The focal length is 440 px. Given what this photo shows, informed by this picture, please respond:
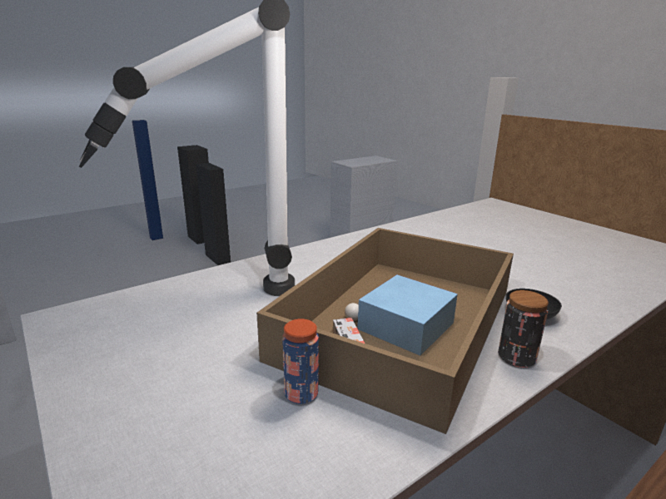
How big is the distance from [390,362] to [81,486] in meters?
0.509

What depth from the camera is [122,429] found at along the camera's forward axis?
75.8 cm

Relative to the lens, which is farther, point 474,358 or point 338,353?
point 474,358

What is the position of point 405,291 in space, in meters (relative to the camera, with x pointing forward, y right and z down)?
(1.062, 0.175, 0.101)

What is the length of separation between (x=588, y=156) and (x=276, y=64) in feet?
4.523

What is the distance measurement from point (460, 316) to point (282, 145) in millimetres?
614

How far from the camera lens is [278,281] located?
1.206m

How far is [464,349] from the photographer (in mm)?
783

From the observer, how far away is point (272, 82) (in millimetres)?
1015

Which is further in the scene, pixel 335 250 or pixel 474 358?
pixel 335 250

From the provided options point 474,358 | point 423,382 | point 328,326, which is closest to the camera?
point 423,382

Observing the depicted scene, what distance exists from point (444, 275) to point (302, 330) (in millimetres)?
655

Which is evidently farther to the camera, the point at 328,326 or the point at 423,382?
the point at 328,326

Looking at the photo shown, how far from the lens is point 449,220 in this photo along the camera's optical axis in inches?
71.93

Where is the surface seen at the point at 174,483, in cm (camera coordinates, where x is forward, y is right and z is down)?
(66.2, -23.7, 35.0)

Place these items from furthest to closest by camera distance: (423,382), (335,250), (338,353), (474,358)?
1. (335,250)
2. (474,358)
3. (338,353)
4. (423,382)

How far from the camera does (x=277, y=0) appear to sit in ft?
3.100

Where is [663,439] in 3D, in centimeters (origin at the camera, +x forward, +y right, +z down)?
(183.1, 136.7, 78.6)

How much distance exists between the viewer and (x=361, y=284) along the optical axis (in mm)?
1275

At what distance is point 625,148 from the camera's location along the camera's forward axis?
5.433 ft

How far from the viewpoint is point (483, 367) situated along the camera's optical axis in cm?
93.1

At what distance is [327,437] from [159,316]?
1.874 feet

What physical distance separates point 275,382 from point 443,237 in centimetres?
98.1
